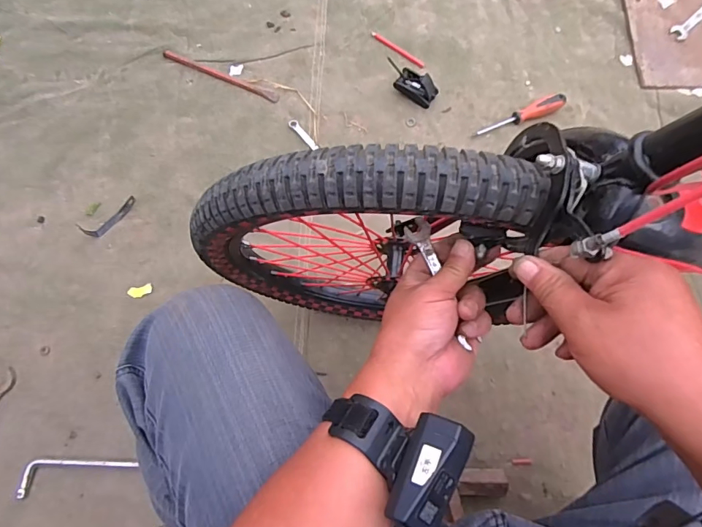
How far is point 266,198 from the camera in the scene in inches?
14.28

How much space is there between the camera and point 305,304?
0.736m

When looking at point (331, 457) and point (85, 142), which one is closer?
point (331, 457)

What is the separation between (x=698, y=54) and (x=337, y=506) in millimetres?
1155

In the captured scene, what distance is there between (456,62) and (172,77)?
1.958 feet

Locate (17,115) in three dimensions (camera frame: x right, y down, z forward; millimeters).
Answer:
(-674, -299, 827)

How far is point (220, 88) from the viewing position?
897 millimetres

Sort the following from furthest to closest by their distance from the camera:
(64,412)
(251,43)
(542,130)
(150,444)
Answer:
(251,43) > (64,412) > (150,444) > (542,130)

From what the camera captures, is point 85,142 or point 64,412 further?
point 85,142

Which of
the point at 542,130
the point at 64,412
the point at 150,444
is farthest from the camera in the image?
the point at 64,412

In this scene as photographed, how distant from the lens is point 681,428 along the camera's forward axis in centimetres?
24.4

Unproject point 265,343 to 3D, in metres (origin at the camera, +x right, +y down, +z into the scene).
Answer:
(-0.075, 0.068, 0.379)

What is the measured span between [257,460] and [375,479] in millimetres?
90

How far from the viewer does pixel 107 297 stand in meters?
0.778

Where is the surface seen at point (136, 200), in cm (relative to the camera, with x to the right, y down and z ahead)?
(-41.3, -12.1, 81.0)

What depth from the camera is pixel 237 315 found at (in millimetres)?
382

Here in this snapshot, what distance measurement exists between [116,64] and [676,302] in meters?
1.018

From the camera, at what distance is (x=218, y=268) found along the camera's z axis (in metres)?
0.582

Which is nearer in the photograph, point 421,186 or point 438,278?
point 421,186

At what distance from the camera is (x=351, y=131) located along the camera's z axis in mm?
900

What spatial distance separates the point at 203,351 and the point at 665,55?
3.627ft

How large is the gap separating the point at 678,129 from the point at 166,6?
3.317ft

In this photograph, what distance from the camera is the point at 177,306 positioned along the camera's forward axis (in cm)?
38.2
